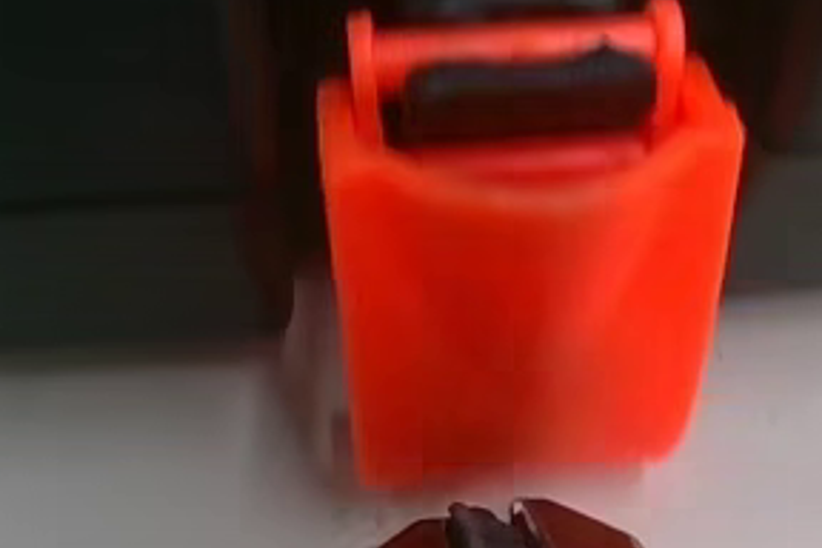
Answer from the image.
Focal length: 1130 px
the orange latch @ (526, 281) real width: 2.7 cm
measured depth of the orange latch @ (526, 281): 7.7 cm
